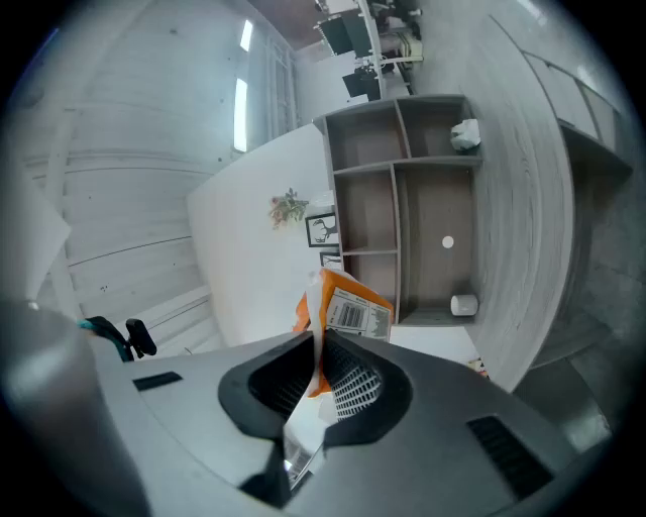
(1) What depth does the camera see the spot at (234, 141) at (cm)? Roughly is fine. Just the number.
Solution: 135
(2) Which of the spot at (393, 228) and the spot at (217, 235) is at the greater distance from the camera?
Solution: spot at (217, 235)
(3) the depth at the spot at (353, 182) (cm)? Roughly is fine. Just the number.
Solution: 65
